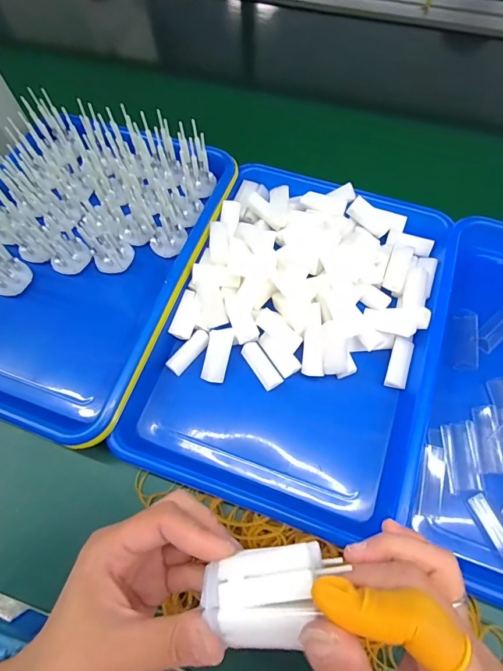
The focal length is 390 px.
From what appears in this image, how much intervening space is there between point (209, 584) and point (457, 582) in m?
0.116

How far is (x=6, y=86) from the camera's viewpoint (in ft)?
1.373

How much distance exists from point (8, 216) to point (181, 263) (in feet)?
0.599

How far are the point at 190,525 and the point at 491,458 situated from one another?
10.16 inches

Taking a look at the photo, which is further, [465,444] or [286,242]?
[286,242]

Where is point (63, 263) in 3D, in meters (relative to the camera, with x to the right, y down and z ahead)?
(-0.185, -0.071, 0.383)

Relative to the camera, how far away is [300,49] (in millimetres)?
1383

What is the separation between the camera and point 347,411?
0.346 metres

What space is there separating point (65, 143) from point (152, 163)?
9.9 cm

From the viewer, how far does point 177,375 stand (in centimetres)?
35.9

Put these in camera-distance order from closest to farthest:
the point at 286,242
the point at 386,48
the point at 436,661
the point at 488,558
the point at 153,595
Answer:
the point at 436,661
the point at 153,595
the point at 488,558
the point at 286,242
the point at 386,48

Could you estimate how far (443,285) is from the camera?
36.6 centimetres

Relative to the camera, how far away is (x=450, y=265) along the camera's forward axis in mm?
375

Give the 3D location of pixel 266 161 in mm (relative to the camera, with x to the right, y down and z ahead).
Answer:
(61, -719, 1603)

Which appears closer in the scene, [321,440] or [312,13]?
[321,440]

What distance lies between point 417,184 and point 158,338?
1728 mm

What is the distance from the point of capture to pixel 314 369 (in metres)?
0.345

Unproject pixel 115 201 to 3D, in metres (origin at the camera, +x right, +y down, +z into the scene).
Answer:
(-0.144, -0.142, 0.412)

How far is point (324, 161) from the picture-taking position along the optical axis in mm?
1662

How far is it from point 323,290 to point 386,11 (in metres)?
1.544

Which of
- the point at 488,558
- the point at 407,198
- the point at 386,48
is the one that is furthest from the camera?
the point at 407,198

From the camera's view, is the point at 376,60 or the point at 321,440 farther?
the point at 376,60

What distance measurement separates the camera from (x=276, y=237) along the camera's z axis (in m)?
0.397
